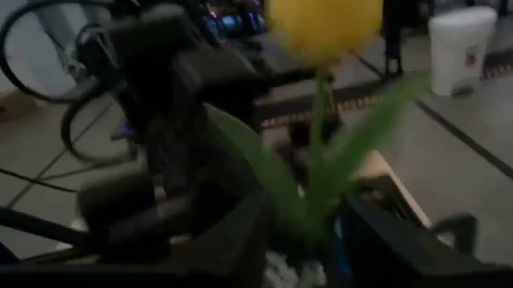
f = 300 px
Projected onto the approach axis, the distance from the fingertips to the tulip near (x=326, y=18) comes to 10 millimeters.
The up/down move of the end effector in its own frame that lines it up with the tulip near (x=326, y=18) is 62 millimeters up.
